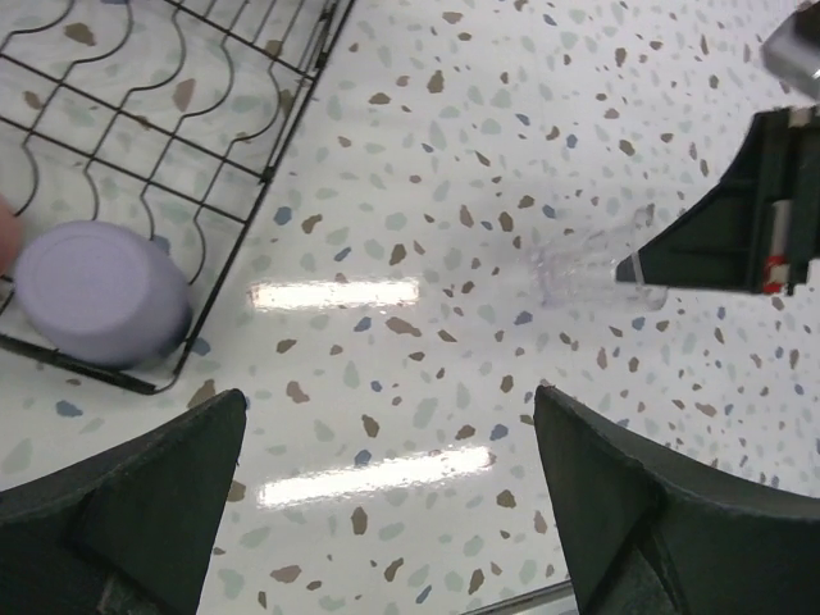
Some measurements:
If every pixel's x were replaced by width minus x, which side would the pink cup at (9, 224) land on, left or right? right
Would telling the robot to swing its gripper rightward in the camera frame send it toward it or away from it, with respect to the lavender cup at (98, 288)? away from it
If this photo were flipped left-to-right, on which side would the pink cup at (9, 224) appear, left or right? right
